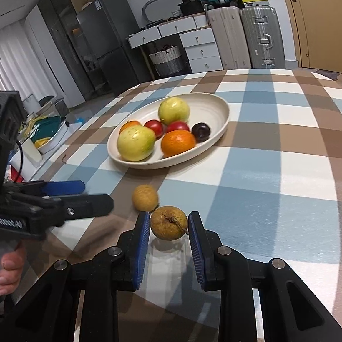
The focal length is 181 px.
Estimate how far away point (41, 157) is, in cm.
69.5
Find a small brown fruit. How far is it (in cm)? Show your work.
Position in the image: (145, 197)
Endpoints: (131, 198), (158, 198)
Size in the image = 158 − 131 = 27 px
Physical size ≈ 2.7 cm
Distance = focal length × physical size / size in the image = 181 × 2.7 / 27 = 18.1 cm
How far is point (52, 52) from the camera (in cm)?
212.5
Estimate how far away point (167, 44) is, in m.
1.861
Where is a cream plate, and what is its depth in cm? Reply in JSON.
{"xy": [218, 107], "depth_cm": 27.1}
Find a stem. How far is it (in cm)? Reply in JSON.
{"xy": [174, 219], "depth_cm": 11.7}
